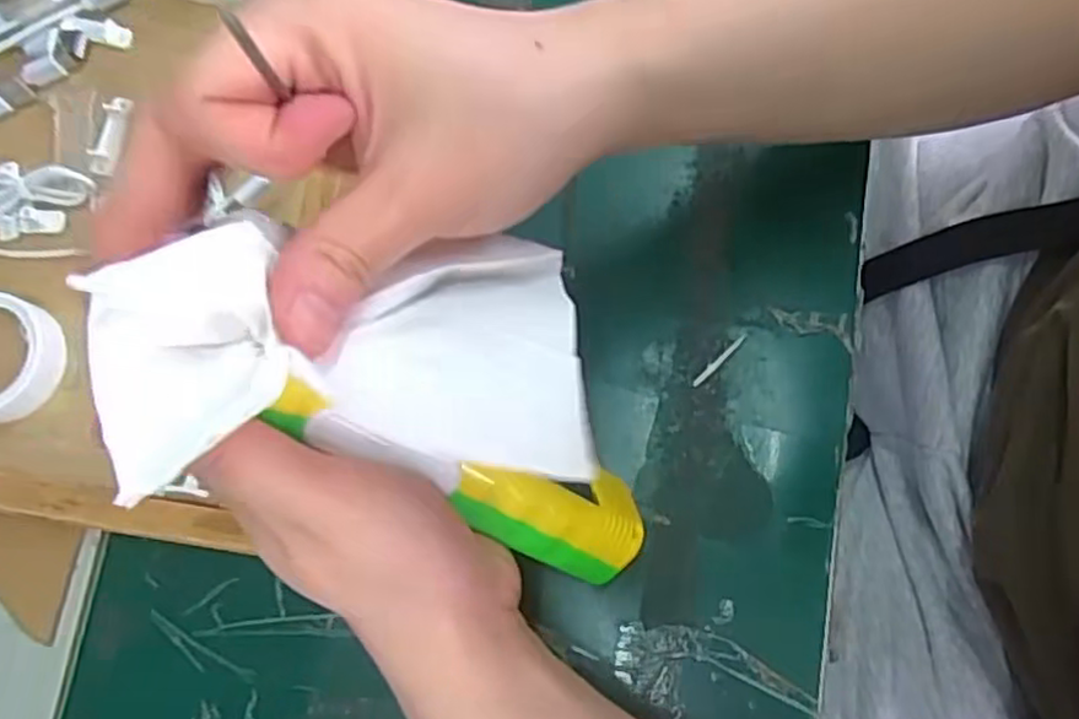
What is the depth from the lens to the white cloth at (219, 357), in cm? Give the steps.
Edges: (88, 373), (579, 350)
True size parallel to the image plane ≈ 12.7 cm
Size in the image = √((579 − 88)² + (373 − 350)²) = 492 px
Focal length ≈ 810 px
Depth = focal length × true size ÷ size in the image = 810 × 12.7 ÷ 492 = 20.9 cm
